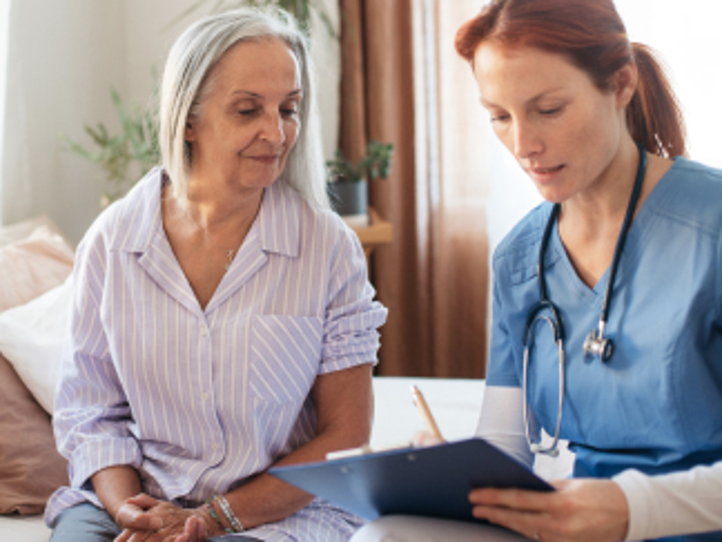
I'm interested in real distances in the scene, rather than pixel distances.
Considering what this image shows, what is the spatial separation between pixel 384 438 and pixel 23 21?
5.56 feet

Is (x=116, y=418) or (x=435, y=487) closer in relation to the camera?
(x=435, y=487)

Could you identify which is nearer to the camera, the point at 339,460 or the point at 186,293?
the point at 339,460

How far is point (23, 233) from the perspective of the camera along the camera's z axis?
2343 mm

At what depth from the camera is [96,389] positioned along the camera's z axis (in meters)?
1.54

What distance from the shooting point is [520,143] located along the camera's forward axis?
3.82 feet

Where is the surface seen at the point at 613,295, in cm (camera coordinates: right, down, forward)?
(30, 3, 121)

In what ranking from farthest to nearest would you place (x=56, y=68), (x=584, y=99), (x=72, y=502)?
(x=56, y=68) → (x=72, y=502) → (x=584, y=99)

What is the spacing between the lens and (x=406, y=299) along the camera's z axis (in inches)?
135

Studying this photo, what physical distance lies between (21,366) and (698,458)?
3.81ft

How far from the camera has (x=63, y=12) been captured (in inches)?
118

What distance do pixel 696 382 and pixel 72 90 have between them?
245 cm

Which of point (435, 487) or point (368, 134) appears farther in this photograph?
point (368, 134)

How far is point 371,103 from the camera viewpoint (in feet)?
10.9

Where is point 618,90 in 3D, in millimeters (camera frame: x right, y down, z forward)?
(307, -217, 1203)

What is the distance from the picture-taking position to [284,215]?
1.55m

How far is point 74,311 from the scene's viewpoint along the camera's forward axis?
1.54m

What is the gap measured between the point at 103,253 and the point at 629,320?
809mm

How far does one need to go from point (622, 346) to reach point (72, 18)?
242cm

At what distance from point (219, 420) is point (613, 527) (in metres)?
0.65

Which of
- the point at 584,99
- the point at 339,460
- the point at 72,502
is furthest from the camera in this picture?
the point at 72,502

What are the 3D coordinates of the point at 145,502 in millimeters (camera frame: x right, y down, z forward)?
(-305, 327, 1388)

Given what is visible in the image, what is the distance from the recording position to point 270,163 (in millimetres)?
1514
